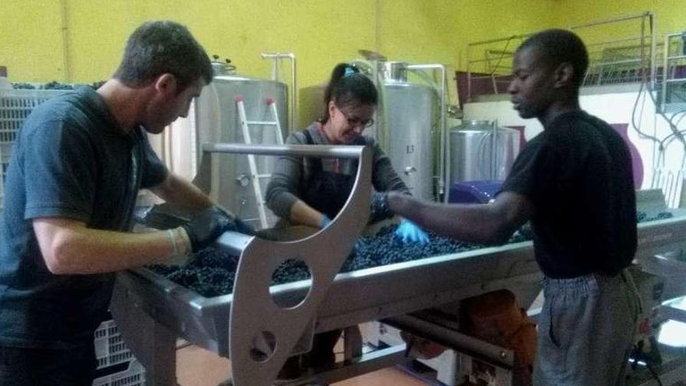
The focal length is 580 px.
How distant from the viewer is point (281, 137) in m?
3.95

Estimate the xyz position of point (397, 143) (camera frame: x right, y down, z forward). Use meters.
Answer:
(0.43, -0.39, 4.65)

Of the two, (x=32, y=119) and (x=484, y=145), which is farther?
(x=484, y=145)

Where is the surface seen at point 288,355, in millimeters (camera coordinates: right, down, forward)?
(-114, 341, 1222)

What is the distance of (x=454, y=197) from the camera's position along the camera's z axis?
4615mm

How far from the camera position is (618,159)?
57.4 inches

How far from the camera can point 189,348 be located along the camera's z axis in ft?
11.1

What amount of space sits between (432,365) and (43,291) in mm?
2298

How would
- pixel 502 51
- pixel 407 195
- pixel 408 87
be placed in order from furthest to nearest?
1. pixel 502 51
2. pixel 408 87
3. pixel 407 195

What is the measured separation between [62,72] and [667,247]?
3453 mm

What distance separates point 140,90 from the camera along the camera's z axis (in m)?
1.26

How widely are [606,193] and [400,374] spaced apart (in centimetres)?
206

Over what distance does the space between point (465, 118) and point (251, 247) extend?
504 cm

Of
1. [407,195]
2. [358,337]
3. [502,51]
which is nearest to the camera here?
[407,195]

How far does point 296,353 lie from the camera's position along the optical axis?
49.6 inches

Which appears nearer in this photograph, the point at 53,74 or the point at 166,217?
the point at 166,217

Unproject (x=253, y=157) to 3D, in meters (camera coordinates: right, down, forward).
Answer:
(-0.57, -0.22, 3.71)

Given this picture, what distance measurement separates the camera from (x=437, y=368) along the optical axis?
3056 millimetres

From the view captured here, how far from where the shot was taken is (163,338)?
55.4 inches

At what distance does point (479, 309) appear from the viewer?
174 cm

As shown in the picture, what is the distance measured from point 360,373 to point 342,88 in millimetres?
948

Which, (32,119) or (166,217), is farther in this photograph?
(166,217)

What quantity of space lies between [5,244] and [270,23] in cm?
364
